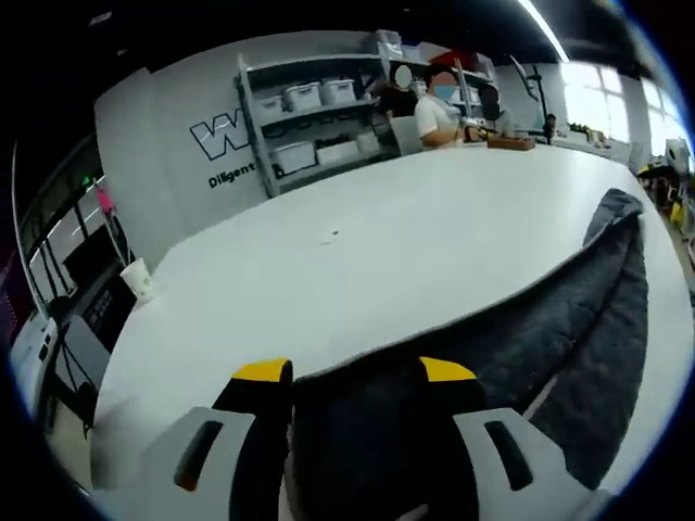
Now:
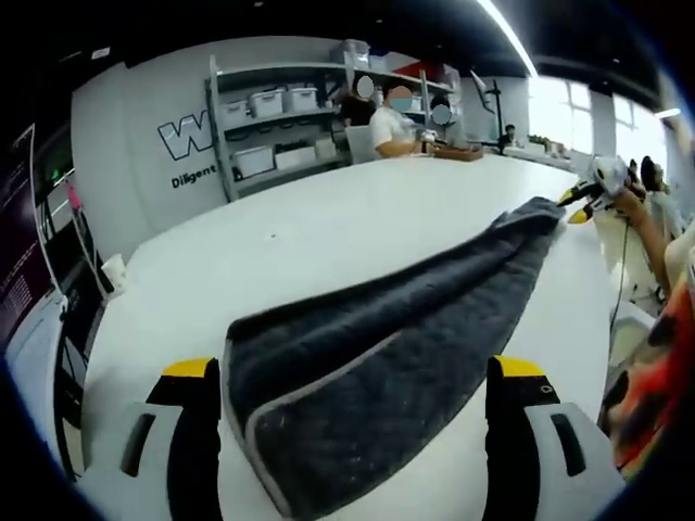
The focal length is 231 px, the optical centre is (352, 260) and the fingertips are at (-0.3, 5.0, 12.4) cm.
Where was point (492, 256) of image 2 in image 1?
[616, 261]
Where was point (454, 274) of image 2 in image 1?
[594, 286]
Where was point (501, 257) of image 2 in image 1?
[621, 262]
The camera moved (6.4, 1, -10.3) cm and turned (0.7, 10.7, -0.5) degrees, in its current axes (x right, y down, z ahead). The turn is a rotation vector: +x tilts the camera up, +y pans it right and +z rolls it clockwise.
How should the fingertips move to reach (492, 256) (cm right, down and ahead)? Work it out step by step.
In image 1: (616, 261)
Lens distortion: too large to triangulate
Depth ≈ 26.9 cm
Right of the camera ≈ 18.8 cm
Down from the camera ≈ -0.6 cm
From the fingertips = (right, down, depth) - fingertips = (18.8, -0.6, 26.9) - (-0.3, 5.0, 12.4) = (19.1, -5.6, 14.5) cm
Between the fingers? no
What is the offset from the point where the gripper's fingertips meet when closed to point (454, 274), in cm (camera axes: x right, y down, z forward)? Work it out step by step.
In image 1: (594, 286)
Lens distortion: too large to triangulate
Depth ≈ 24.9 cm
Right of the camera ≈ 11.8 cm
Down from the camera ≈ 1.5 cm
From the fingertips = (right, down, depth) - fingertips = (11.8, 1.5, 24.9) - (-0.3, 5.0, 12.4) = (12.1, -3.5, 12.5) cm
Between the fingers? no
